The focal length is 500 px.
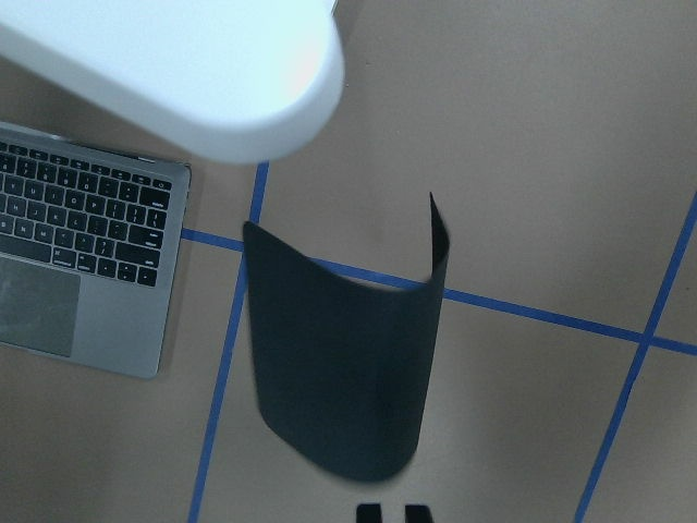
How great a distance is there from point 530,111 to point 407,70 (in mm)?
116

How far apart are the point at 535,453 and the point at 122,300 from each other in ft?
1.436

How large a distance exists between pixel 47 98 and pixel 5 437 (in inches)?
13.65

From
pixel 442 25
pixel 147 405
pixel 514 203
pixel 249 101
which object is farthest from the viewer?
pixel 147 405

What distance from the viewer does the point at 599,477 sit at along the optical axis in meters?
0.517

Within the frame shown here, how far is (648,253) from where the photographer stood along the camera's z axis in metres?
0.470

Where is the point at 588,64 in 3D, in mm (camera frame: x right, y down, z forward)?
(209, -170, 438)

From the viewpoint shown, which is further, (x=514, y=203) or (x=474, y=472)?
(x=474, y=472)

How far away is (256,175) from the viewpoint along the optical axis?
46.2 cm

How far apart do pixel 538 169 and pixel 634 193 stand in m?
0.091

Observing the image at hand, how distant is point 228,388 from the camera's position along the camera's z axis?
505 millimetres

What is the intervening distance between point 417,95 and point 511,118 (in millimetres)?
86

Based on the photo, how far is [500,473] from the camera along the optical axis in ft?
1.700

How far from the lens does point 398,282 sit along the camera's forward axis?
1.574ft

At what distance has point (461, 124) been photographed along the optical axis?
45.0cm

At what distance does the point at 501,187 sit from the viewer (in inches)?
18.12

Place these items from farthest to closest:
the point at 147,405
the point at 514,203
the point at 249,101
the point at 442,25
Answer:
the point at 147,405 > the point at 514,203 > the point at 442,25 > the point at 249,101

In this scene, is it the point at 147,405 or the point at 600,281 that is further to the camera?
the point at 147,405

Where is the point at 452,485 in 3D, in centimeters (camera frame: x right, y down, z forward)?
(10.8, 23.5, 52.2)

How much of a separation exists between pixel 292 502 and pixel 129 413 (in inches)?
7.61

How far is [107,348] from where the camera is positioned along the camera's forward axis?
1.606 feet

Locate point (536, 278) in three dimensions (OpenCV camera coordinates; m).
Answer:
(0.178, 0.018, 0.477)

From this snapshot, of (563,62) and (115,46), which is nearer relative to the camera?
(115,46)
